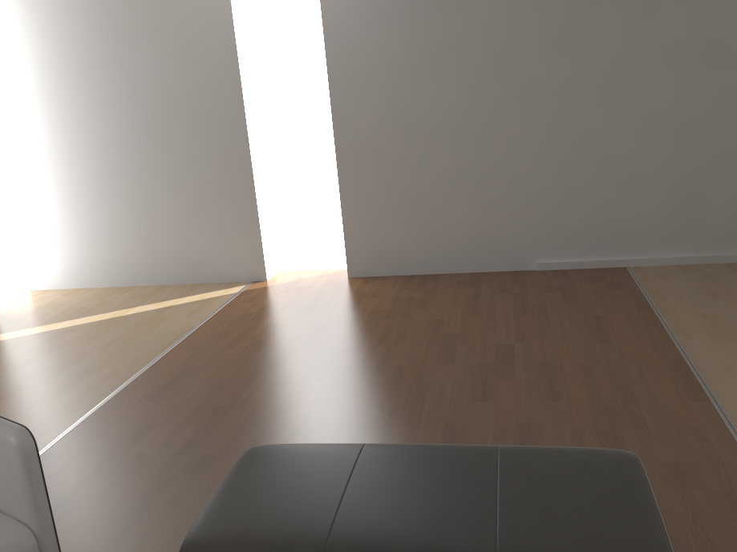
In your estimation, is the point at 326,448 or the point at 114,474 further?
the point at 114,474

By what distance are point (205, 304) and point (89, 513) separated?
281 cm

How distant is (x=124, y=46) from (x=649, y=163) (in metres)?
4.16

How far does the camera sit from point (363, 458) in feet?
7.39

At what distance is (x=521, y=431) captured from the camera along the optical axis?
3058 mm

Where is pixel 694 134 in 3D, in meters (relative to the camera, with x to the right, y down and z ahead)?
(2.31, -1.01, 5.09)

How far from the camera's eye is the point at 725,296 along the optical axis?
14.9ft

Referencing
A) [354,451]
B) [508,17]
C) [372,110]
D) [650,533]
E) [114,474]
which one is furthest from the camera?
[372,110]

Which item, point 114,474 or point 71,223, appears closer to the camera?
point 114,474

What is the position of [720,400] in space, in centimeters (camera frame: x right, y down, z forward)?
(155, 55, 317)

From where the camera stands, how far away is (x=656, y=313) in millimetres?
4335

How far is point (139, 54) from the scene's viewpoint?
5.67m

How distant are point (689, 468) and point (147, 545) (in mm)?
1986

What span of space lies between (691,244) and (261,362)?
330cm

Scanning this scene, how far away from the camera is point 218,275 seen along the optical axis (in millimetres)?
6054

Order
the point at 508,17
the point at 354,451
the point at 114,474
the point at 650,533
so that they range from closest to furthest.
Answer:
the point at 650,533
the point at 354,451
the point at 114,474
the point at 508,17

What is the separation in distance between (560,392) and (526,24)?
291 centimetres

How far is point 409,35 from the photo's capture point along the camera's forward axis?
17.2 feet

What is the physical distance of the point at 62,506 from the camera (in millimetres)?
2783

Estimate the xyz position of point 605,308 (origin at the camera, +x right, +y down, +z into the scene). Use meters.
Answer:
(1.49, 0.20, 4.53)

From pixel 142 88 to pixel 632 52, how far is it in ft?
12.3

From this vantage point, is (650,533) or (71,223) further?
(71,223)

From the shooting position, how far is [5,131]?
6.06 meters
